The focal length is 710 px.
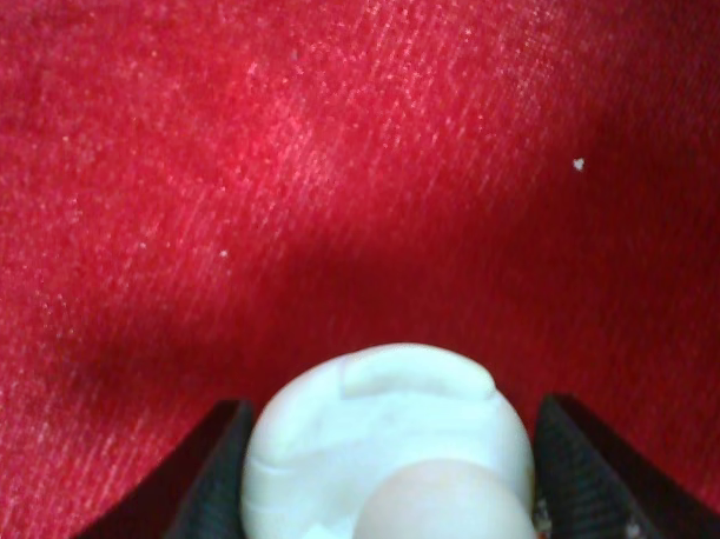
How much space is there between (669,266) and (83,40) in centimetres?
10.4

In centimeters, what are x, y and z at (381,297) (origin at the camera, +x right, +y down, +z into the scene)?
(0.4, 0.5, 12.4)

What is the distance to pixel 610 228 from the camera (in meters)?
0.123

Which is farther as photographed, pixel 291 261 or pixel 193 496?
pixel 291 261

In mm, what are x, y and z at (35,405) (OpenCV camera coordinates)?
(-56, 23, 125)

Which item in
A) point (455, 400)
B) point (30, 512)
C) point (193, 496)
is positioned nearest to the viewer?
point (193, 496)

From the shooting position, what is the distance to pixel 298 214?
12.1 centimetres

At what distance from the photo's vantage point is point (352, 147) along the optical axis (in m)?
0.119

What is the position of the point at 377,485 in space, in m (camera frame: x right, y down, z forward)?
(0.002, 0.030, 0.099)

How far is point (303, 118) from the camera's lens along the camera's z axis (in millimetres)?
117

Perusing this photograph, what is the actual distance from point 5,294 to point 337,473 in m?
0.064

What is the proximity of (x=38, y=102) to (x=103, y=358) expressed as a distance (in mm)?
43

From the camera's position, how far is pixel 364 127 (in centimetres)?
11.8

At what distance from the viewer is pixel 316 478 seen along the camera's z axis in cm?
10.2

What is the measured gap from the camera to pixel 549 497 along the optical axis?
10.6 cm

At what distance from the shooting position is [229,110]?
11.7cm

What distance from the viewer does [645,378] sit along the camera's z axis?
0.421 feet

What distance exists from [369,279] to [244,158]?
0.096ft

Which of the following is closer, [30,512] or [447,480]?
[447,480]

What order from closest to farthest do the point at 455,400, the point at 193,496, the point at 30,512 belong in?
1. the point at 193,496
2. the point at 455,400
3. the point at 30,512

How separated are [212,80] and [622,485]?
3.30 inches

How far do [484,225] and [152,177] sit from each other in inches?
2.21
